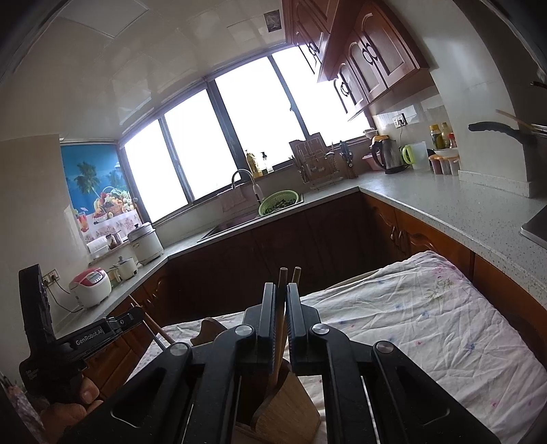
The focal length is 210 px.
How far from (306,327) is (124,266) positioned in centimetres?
158.8

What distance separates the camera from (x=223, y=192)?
5.944 feet

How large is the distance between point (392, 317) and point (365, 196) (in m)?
0.901

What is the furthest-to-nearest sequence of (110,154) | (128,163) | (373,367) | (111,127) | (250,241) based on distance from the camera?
1. (128,163)
2. (110,154)
3. (111,127)
4. (250,241)
5. (373,367)

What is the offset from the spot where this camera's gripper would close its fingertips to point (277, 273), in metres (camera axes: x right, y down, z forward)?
(-0.007, 0.226, 1.267)

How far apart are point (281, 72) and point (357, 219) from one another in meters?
1.607

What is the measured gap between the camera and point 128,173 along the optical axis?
196.4 cm

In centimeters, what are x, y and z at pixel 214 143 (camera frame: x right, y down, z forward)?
(-62.5, -89.9, 188.8)

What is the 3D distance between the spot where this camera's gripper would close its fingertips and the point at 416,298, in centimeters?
31.6

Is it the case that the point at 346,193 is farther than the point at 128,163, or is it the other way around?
the point at 128,163

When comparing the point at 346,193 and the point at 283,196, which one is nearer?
the point at 346,193

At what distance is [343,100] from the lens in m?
1.416

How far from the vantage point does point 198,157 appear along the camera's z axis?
1943 mm

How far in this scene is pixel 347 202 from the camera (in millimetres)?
1183

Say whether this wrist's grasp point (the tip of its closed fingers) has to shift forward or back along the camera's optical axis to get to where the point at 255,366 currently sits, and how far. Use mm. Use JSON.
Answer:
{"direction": "back", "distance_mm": 61}

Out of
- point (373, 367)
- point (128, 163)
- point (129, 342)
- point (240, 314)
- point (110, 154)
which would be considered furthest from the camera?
point (128, 163)

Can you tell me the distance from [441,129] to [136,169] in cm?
284.7

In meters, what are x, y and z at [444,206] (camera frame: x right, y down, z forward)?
(0.481, -0.082, 0.462)

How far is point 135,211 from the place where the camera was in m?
2.023

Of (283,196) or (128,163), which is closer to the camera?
(283,196)

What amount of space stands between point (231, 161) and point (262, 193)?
0.551 metres

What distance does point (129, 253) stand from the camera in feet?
5.263

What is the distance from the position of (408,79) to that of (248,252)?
1328 mm

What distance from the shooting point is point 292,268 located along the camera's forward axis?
1368mm

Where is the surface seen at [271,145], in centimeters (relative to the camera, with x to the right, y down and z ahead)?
(-6.2, -83.0, 183.7)

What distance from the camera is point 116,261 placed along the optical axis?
4.698ft

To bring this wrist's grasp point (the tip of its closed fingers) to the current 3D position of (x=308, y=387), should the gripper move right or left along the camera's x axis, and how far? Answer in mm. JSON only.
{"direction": "right", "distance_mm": 43}
